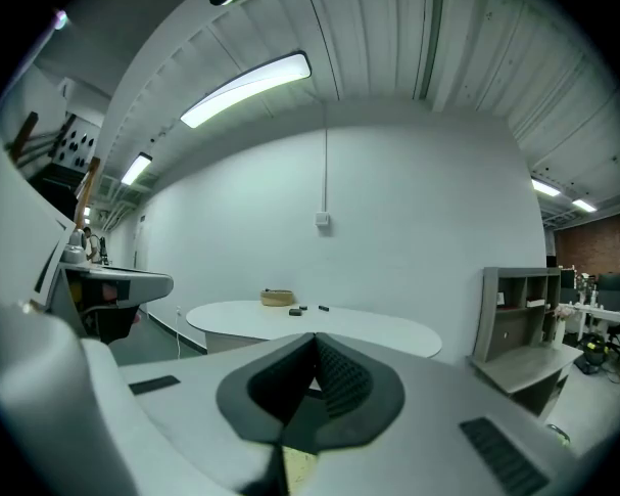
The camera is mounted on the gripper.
Question: Which lies at a shorter distance from the camera: the point at (388, 189) or the point at (278, 208)?
Answer: point at (388, 189)

Question: What is the depth value of the table at (323, 322)? (in inches) Roughly is fine. Digits only.
Answer: 27

Question: Estimate the camera's range to the point at (336, 222). (in inches) Roughly is fine. Digits only.
Answer: 41

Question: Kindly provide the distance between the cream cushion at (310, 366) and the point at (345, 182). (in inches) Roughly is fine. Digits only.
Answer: no cream cushion in this image

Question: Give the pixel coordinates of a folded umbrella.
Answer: no folded umbrella in this image

